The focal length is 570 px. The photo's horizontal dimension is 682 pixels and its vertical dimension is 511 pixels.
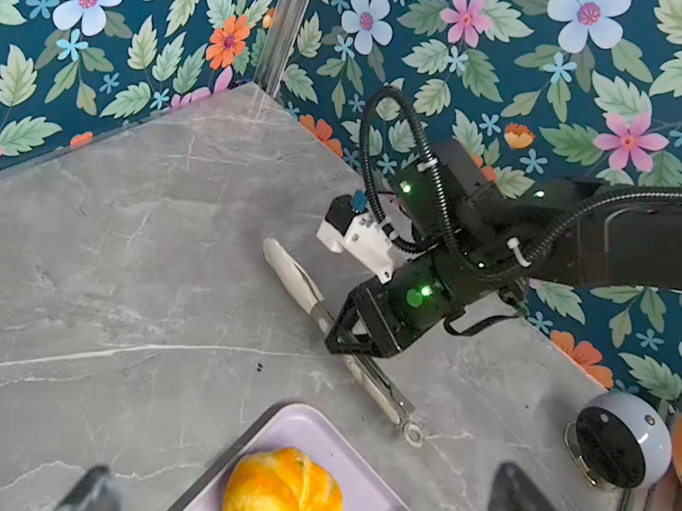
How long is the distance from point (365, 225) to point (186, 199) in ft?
0.859

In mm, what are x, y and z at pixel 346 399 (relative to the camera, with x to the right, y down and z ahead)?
(3, 136, 626)

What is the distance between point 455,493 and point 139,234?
0.420 meters

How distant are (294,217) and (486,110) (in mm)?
293

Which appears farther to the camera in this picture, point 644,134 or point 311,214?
point 311,214

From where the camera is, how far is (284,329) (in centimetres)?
64.6

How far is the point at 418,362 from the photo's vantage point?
691mm

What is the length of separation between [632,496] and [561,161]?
1.200 feet

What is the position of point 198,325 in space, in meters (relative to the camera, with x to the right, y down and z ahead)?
(-0.152, 0.065, 0.608)

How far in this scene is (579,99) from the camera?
0.693 m

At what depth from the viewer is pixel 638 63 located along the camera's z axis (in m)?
0.640

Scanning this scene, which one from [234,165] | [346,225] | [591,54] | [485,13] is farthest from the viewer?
[234,165]

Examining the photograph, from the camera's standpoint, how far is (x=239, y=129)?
2.686 feet

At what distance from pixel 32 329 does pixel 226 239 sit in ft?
0.758

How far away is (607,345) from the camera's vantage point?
0.826m

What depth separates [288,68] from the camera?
3.073 feet

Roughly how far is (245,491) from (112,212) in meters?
0.331

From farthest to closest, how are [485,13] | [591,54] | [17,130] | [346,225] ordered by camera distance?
[485,13] > [591,54] > [17,130] > [346,225]

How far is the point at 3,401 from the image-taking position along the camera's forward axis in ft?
1.620

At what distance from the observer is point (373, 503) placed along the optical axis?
571 mm

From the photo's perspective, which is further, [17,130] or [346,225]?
[17,130]

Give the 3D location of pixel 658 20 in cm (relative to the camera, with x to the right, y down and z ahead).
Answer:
(34.1, -23.9, 60.9)

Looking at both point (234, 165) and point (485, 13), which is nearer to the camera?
point (485, 13)
